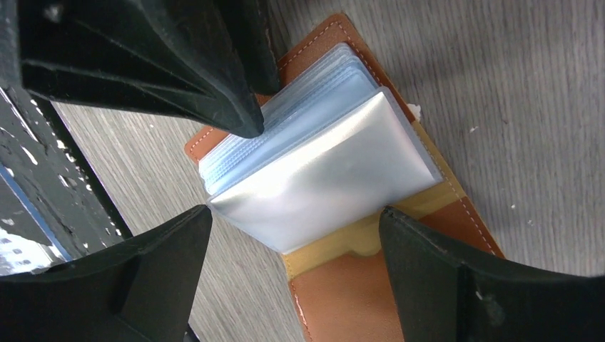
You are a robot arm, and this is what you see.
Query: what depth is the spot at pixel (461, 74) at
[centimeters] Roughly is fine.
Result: That's 13cm.
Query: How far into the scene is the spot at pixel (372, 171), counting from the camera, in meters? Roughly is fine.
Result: Roughly 0.13m from the viewpoint.
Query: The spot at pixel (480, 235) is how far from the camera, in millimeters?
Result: I'd estimate 128mm.
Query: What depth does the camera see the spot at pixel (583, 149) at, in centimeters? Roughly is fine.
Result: Approximately 13cm.
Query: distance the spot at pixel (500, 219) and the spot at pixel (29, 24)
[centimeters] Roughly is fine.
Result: 19cm or so.
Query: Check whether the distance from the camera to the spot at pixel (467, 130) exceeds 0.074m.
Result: yes
